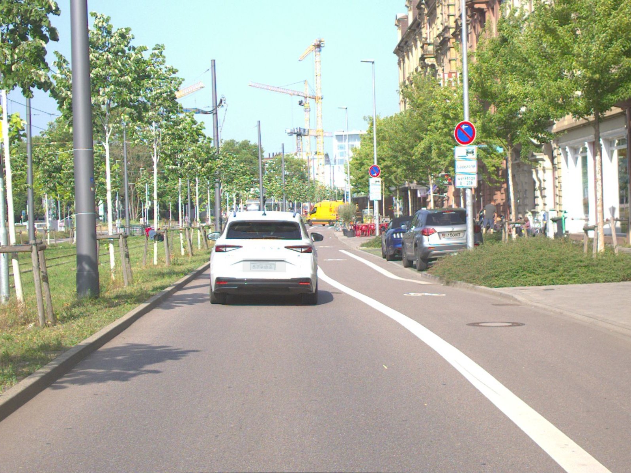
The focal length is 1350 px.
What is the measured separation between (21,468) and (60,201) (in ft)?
232

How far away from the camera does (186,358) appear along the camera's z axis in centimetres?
1407

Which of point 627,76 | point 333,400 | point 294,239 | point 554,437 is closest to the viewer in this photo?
point 554,437

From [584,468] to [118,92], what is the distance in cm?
2003

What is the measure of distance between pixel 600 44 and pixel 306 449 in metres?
18.1

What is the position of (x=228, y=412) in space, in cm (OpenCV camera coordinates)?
(-66, 134, 1037)

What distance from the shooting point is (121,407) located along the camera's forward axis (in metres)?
10.6

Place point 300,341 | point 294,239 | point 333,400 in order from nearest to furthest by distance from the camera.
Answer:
point 333,400 → point 300,341 → point 294,239

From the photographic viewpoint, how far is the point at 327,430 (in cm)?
949

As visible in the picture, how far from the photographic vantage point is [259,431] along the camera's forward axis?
9524 mm

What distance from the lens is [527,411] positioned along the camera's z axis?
34.1ft

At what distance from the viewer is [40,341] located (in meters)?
15.4

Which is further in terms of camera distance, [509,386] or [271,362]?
[271,362]

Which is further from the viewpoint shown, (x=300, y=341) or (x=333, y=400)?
(x=300, y=341)

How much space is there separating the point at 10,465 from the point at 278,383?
4.27 m

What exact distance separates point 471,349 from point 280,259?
277 inches

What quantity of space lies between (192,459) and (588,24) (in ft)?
70.0

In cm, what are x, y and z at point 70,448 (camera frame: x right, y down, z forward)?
(-159, 137, 875)

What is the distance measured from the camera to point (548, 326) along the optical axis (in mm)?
17785

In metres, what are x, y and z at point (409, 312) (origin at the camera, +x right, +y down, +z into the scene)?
(1.46, 1.17, 20.97)

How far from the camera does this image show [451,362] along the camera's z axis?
534 inches

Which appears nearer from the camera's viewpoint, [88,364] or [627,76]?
[88,364]

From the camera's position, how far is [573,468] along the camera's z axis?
8.17 m
